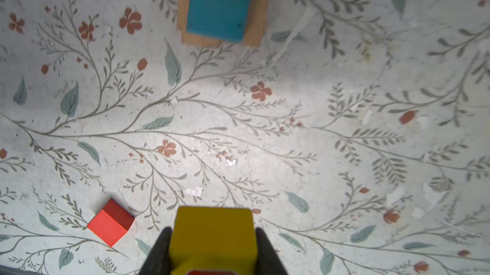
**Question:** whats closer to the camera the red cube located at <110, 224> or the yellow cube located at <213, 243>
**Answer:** yellow cube

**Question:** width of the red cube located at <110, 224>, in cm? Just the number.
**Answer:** 2.9

